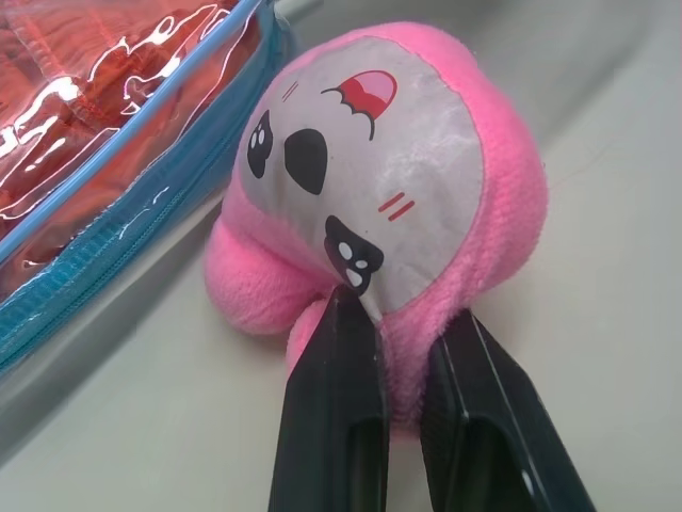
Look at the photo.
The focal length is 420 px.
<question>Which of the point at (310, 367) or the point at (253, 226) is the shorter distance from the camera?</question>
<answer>the point at (310, 367)</answer>
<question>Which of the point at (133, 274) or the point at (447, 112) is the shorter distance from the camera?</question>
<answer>the point at (447, 112)</answer>
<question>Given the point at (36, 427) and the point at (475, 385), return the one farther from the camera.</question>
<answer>the point at (36, 427)</answer>
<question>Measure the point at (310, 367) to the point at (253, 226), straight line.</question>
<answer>roughly 5 cm</answer>
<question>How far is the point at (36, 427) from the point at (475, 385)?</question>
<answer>roughly 16 cm</answer>
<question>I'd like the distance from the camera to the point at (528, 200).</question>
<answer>roughly 7 cm</answer>
